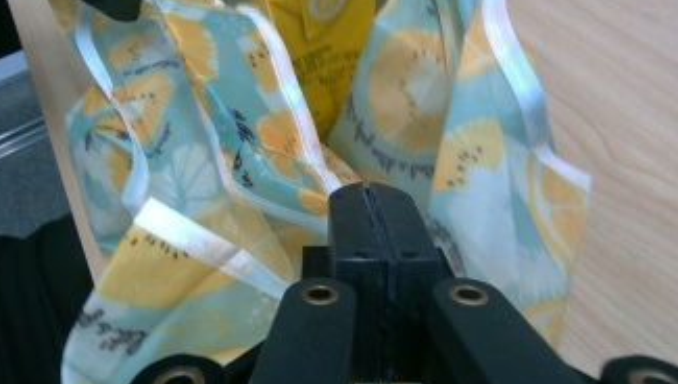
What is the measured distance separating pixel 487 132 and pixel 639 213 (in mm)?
124

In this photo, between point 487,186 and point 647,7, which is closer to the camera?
point 487,186

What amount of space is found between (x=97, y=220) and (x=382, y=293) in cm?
18.2

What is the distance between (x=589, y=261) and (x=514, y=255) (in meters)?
0.11

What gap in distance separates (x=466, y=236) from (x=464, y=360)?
61mm

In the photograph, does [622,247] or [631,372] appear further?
[622,247]

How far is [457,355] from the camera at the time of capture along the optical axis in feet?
0.20

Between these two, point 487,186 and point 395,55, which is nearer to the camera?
point 487,186

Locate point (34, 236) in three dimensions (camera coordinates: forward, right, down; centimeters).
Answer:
(31.5, -21.7, 3.2)

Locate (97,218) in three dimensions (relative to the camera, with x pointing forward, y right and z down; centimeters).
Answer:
(21.3, -11.6, 1.2)

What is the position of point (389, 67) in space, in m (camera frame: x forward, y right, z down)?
(0.170, 0.019, -0.046)

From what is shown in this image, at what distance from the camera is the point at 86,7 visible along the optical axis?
0.22m

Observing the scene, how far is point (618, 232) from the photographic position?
207 millimetres

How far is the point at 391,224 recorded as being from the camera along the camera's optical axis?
9.3cm

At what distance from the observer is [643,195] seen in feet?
0.71

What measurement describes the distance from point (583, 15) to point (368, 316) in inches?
12.01

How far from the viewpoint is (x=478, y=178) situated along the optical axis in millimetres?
135

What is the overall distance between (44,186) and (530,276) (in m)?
1.21

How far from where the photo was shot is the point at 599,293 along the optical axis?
0.629ft

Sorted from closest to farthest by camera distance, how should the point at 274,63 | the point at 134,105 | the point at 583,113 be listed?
the point at 274,63 → the point at 134,105 → the point at 583,113

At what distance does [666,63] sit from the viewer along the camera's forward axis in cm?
26.9

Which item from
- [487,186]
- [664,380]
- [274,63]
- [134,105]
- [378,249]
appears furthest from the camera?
[134,105]

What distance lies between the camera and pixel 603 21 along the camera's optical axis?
0.30 metres
